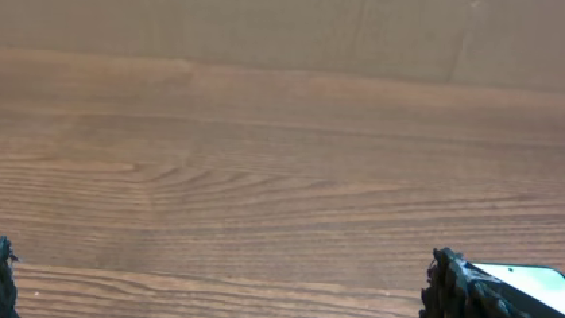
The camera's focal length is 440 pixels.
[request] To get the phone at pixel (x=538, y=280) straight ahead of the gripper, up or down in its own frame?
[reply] down
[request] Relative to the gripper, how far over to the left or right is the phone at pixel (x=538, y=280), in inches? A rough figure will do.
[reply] 9 to the right
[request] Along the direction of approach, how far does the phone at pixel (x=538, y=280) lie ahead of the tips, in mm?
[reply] 154
